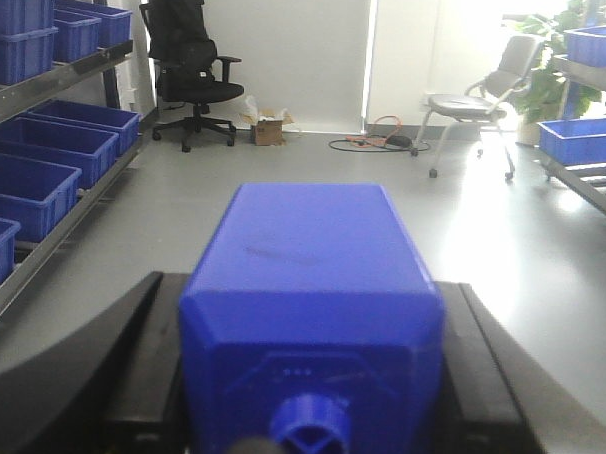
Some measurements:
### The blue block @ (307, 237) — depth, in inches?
3.7 in.

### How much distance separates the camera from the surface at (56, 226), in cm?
184.9 cm.

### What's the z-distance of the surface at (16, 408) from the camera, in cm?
6.3 cm.

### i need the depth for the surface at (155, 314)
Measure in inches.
3.8 in.

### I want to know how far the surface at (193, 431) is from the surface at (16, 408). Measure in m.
0.030 m.

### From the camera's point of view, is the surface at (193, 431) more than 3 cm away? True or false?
True.

